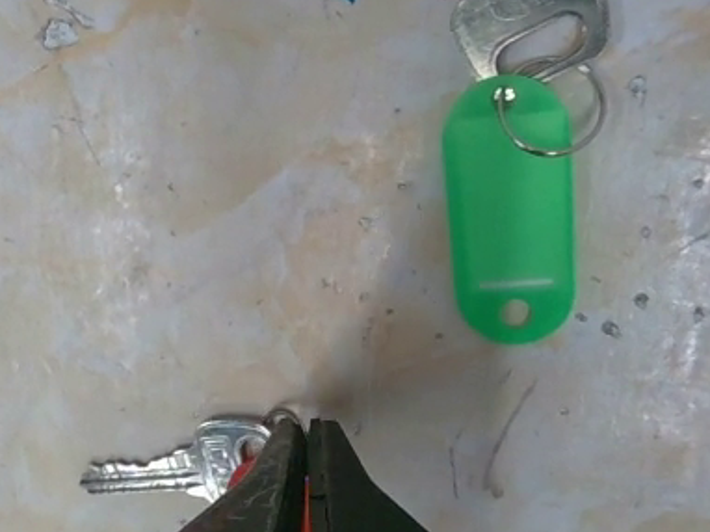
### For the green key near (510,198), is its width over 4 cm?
Nope.

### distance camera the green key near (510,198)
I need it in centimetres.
12.8

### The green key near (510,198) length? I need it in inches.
1.9

